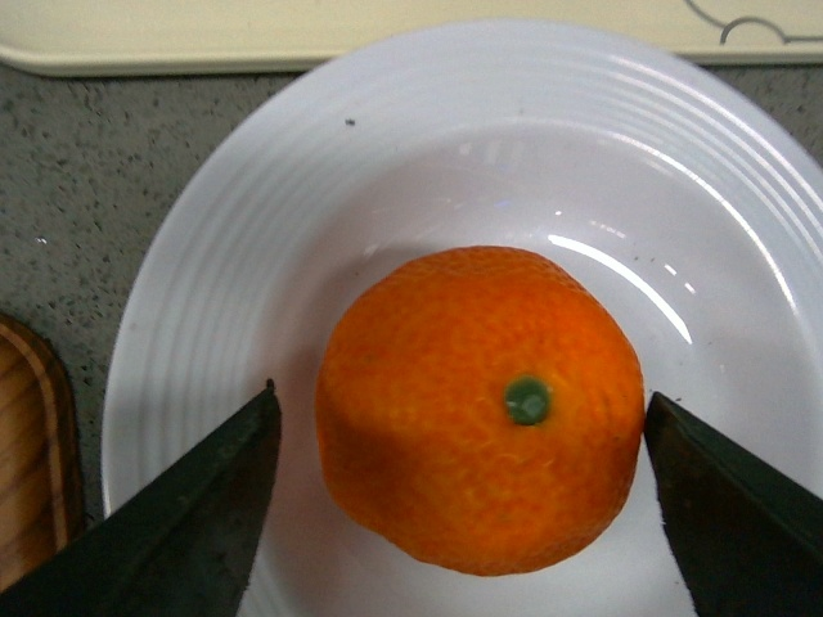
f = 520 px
How far forward, along the gripper's axis, is the pale ridged plate at 194,296 from the tips of the jaws, in inches? Answer: 1.0 in.
What would it take, sideways and vertically, for the arm to point at the pale ridged plate at 194,296, in inches? Answer: Left: 2.4 in, up: 0.5 in.
